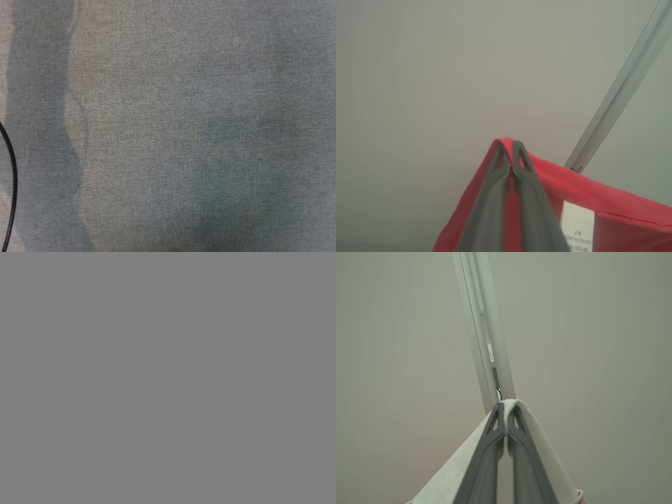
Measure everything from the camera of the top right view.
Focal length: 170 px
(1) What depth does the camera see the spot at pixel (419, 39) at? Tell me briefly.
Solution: About 26.2cm.
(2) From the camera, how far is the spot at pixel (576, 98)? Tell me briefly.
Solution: Its depth is about 37.8cm.
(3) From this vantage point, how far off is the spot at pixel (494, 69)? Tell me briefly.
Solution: Looks like 30.7cm.
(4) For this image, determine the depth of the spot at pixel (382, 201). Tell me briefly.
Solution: It's about 35.8cm away.
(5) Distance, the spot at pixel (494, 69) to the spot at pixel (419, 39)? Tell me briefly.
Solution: About 12.2cm, straight-line.
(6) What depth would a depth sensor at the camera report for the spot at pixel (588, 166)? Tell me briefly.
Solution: Maybe 48.8cm.
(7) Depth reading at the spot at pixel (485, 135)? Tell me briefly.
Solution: The spot at pixel (485, 135) sits about 35.7cm away.
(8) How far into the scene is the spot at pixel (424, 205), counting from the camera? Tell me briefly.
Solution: Estimated at 39.1cm.
